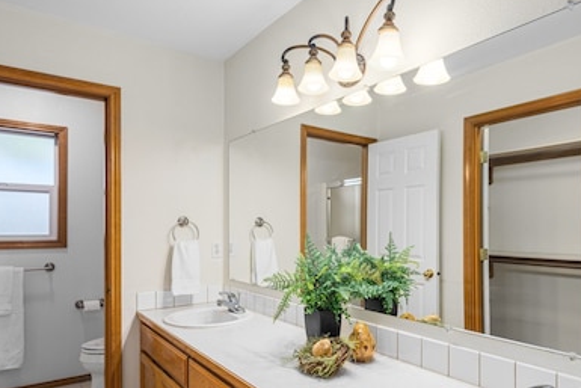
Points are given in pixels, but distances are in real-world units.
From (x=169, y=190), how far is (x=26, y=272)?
1567mm

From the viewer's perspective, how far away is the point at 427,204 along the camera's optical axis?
151cm

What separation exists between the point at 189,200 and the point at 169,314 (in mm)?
719

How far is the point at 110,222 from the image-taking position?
2447mm

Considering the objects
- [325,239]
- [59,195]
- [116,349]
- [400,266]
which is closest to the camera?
[400,266]

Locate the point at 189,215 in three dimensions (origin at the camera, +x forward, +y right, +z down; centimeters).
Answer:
(270, -62, 14)

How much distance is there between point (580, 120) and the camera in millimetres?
1093

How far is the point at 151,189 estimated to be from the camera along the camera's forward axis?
102 inches

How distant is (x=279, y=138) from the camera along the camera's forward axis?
233cm

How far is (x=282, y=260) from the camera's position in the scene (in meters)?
2.29

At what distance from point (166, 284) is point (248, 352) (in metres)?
1.14

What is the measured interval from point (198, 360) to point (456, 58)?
145cm

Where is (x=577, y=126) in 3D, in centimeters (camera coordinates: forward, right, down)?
(110, 77, -18)

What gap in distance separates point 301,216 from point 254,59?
101 centimetres

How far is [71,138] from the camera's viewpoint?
357 centimetres

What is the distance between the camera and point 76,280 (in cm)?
352

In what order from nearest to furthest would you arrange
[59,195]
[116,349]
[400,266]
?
[400,266] < [116,349] < [59,195]

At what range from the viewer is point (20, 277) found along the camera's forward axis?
325cm

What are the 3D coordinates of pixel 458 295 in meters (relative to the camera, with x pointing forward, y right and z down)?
(1.37, 0.57, 0.34)

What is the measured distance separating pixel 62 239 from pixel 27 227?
257 millimetres

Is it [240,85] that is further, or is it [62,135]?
[62,135]

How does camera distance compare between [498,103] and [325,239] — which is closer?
[498,103]

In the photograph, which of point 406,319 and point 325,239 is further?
point 325,239
